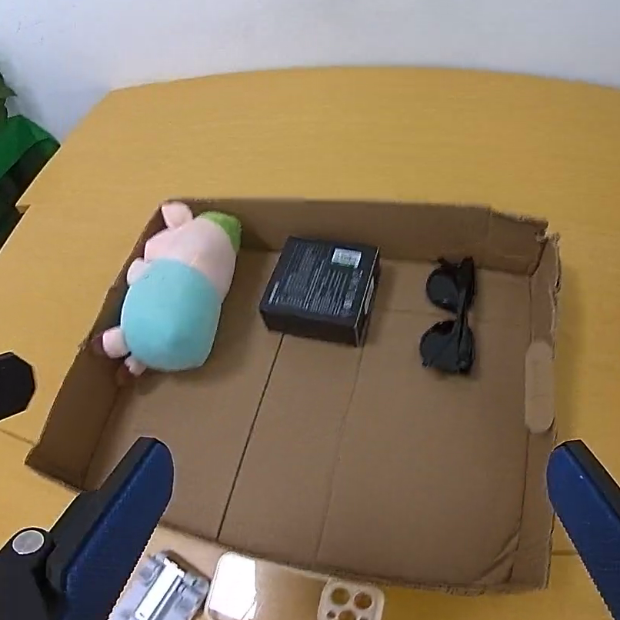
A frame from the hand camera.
### To centre the pastel plush toy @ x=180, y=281 by extending the frame, which side should I extend, left or right?
left

### To centre the pastel plush toy, which direction would be productive to pan, right or left?
left

